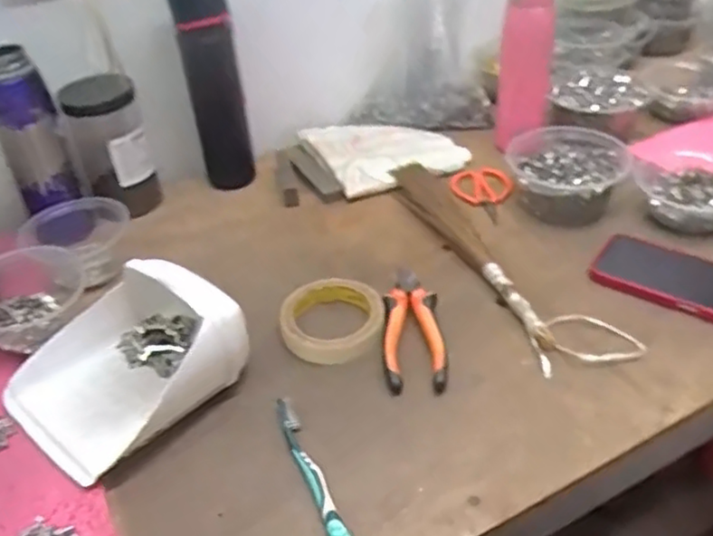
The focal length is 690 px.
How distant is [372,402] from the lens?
0.58 meters

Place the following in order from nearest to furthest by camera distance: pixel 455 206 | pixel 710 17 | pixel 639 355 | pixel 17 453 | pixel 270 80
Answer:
pixel 17 453
pixel 639 355
pixel 455 206
pixel 270 80
pixel 710 17

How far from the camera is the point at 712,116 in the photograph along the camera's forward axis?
3.004ft

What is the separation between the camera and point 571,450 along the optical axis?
535mm

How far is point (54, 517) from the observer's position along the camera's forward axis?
1.653 feet

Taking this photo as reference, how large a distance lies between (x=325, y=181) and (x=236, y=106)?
6.01 inches

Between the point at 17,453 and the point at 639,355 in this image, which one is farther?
the point at 639,355

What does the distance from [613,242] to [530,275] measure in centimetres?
10.2

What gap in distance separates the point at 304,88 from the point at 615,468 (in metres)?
0.64

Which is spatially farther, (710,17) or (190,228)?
(710,17)

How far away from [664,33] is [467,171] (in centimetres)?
45.5

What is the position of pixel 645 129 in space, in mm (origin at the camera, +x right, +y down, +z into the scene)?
(394, -189, 932)

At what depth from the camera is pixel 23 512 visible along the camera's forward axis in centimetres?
50.4

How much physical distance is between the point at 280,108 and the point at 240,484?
0.56 meters

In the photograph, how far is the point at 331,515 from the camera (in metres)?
0.49

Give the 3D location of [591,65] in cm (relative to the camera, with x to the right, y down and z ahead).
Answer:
(33.7, -29.0, 98.2)

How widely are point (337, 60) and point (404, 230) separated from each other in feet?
1.13

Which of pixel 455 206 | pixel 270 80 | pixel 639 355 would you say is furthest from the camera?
pixel 270 80

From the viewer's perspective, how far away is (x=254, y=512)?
1.662 ft

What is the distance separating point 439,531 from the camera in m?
0.49

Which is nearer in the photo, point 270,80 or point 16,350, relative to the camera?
point 16,350

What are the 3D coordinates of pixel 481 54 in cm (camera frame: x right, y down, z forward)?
(18.9, -32.2, 103.4)

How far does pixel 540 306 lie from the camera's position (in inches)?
27.56
